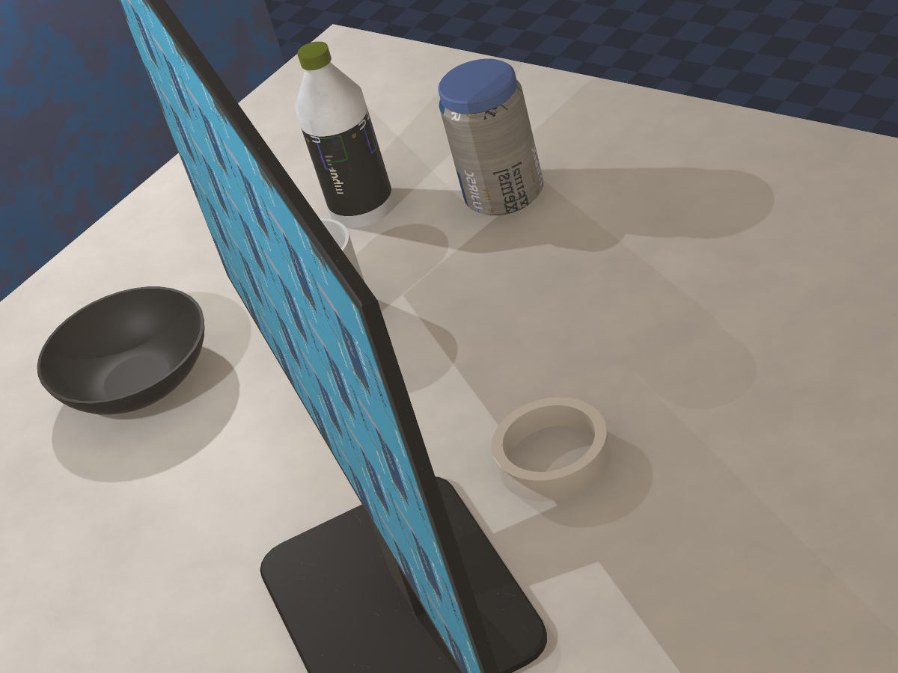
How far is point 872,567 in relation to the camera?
4.012 feet

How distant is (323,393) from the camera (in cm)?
108.9

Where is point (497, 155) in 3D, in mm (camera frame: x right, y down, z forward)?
(46, -172, 1597)

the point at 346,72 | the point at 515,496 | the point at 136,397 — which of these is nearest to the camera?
the point at 515,496

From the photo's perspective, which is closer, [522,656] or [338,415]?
[338,415]

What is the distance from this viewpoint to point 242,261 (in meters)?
1.23

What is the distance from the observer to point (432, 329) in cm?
154.0

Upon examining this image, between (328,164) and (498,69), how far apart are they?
0.19 meters

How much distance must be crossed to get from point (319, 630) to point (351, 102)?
21.84 inches

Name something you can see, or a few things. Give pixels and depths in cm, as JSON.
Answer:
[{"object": "jar", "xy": [490, 137], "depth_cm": 158.3}, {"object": "bottle", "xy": [341, 141], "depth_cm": 162.2}]

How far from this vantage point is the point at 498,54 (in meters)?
3.23

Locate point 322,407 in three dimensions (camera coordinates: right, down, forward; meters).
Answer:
(-0.085, 0.048, 1.135)

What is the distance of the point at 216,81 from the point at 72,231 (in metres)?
1.04

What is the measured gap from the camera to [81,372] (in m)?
1.59

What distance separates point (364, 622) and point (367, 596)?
26 mm

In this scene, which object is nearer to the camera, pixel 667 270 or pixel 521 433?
pixel 521 433

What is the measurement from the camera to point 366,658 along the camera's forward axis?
4.105 ft

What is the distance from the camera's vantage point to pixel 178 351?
1.59 metres
